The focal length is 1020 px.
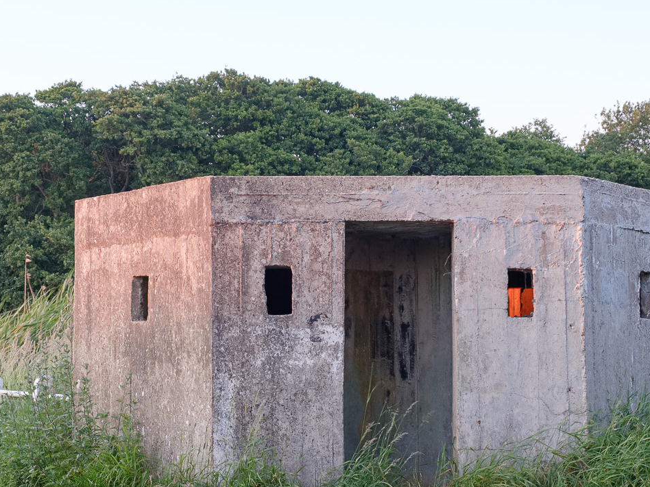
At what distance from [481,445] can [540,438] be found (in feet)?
1.28

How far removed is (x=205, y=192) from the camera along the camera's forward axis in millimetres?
6714

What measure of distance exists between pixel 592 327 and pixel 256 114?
29294mm

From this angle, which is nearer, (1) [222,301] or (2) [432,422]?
(1) [222,301]

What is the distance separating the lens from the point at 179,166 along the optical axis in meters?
32.7

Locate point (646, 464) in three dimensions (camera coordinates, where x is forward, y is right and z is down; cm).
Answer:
(636, 204, 140)

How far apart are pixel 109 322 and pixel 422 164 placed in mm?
28293

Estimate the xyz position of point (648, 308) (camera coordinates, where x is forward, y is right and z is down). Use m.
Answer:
(7.42, 2.41, 0.49)

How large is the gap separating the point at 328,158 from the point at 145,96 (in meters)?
6.74

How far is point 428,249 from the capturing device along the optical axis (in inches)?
334

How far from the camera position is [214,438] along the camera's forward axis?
255 inches

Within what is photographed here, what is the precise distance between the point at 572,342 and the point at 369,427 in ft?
5.34

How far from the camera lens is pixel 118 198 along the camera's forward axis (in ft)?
25.8

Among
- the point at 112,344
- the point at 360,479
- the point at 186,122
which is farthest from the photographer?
the point at 186,122

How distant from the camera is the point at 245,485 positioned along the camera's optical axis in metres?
6.33

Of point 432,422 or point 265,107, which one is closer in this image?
point 432,422

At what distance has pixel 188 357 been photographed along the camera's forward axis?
678 centimetres

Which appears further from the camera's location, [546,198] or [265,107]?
[265,107]

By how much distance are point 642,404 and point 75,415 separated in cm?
400

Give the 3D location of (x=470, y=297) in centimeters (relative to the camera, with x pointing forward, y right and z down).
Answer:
(672, 97, 36)

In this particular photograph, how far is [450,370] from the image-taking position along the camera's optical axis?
329 inches

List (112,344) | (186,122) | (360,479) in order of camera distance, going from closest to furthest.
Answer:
1. (360,479)
2. (112,344)
3. (186,122)

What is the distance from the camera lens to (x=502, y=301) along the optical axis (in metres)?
6.70
